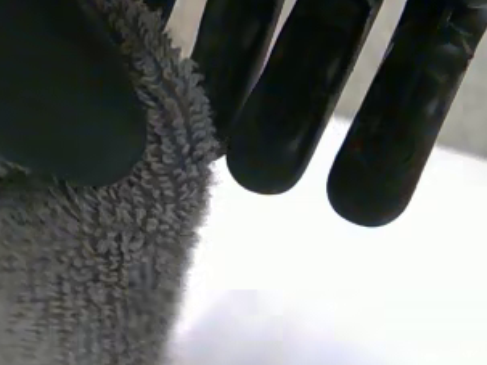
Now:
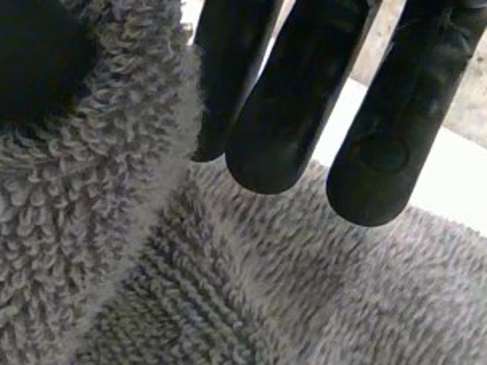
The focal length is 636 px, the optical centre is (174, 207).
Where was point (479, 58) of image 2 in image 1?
hidden
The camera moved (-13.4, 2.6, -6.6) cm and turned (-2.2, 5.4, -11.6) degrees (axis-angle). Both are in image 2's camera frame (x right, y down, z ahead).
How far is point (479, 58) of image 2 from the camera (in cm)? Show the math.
In image 1: hidden, so can't triangulate
Estimated depth ≈ 64.4 cm
